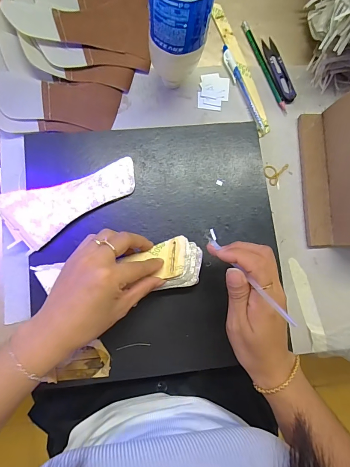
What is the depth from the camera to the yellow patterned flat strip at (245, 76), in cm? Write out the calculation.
Edges: (214, 3), (266, 133)
Real size across the line of sight ~ 19.9 cm
Size in the image = sqrt((266 - 214)**2 + (133 - 3)**2) = 140 px
Focal length ~ 300 px
Depth = focal length * real size / size in the image = 300 * 19.9 / 140 = 42.6 cm
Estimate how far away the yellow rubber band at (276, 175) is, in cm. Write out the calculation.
Edges: (263, 168), (288, 168)
Real size across the line of sight ~ 3.4 cm
Size in the image = 288 - 263 = 25 px
Depth = focal length * real size / size in the image = 300 * 3.4 / 25 = 40.8 cm
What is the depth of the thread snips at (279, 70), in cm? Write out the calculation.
Edges: (262, 39), (288, 103)
Real size across the line of sight ~ 9.9 cm
Size in the image = sqrt((288 - 262)**2 + (103 - 39)**2) = 69 px
Depth = focal length * real size / size in the image = 300 * 9.9 / 69 = 43.0 cm
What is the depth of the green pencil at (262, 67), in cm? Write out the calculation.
Edges: (242, 22), (286, 113)
Real size across the line of sight ~ 14.4 cm
Size in the image = sqrt((286 - 242)**2 + (113 - 22)**2) = 101 px
Depth = focal length * real size / size in the image = 300 * 14.4 / 101 = 42.8 cm
